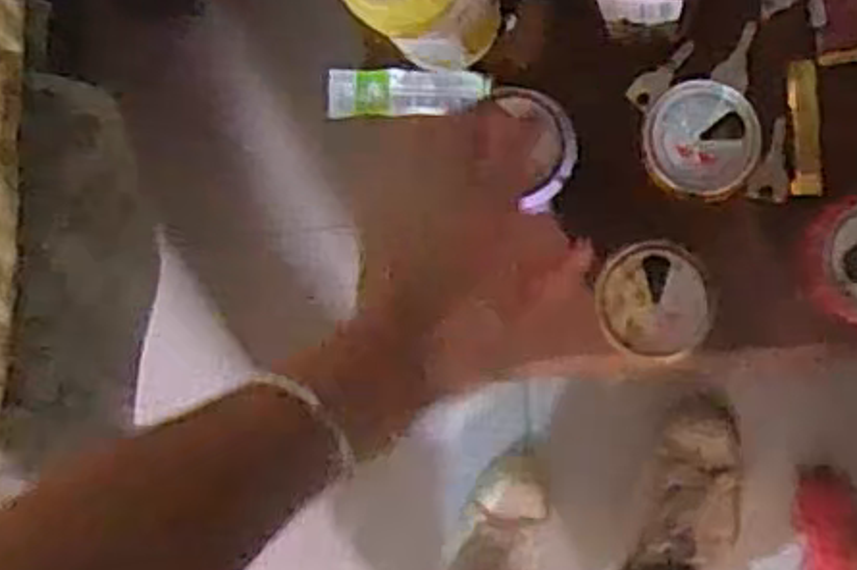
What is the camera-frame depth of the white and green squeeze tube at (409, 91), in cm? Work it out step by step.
Edge pixels: (327, 95), (492, 92)
Actual size parallel to the image plane ≈ 10.0 cm
Size in pixels = √((492 − 327)² + (95 − 92)²) = 165 px
Focal length ≈ 1080 px
Depth = focal length × actual size ÷ size in pixels = 1080 × 10.0 ÷ 165 = 65.5 cm
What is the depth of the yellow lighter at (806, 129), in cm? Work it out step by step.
Edge pixels: (801, 59), (807, 197)
Actual size parallel to the image plane ≈ 8.2 cm
Size in pixels = √((807 − 801)² + (197 − 59)²) = 138 px
Depth = focal length × actual size ÷ size in pixels = 1080 × 8.2 ÷ 138 = 64.2 cm
